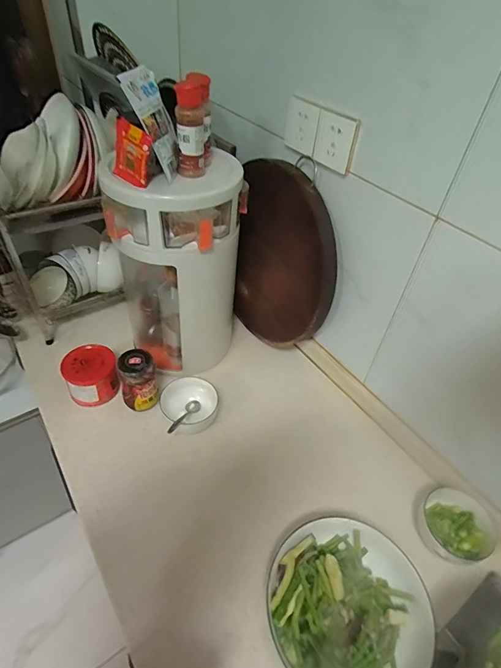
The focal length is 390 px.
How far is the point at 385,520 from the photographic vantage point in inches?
25.95

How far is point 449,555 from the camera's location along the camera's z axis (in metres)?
0.601

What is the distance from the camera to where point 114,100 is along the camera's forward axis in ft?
2.341

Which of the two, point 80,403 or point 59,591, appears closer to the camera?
point 80,403

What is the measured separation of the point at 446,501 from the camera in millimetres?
662

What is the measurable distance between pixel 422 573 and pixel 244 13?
3.664 ft

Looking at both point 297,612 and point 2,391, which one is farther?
point 2,391

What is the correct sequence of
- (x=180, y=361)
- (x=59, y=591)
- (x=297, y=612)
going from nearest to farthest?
(x=297, y=612) < (x=180, y=361) < (x=59, y=591)

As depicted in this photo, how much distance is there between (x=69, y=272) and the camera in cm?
80.8

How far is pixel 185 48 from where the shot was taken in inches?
31.39

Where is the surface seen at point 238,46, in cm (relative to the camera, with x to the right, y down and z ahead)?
(-2.7, -66.1, 89.4)

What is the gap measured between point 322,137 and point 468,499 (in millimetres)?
649

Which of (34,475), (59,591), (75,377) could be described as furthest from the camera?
(59,591)

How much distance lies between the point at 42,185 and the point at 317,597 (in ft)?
2.436

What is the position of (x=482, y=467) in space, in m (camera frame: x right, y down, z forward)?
(0.391, 0.226, 0.656)

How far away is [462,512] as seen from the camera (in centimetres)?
64.8

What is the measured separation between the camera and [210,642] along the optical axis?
52.3 centimetres

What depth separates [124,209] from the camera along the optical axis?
569 millimetres

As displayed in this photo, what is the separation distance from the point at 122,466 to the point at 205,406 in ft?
0.609

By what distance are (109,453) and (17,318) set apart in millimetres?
358

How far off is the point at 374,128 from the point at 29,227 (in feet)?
1.941

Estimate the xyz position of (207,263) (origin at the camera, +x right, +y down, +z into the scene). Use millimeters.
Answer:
(-74, -120, 664)

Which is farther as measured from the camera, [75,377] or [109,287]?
[109,287]
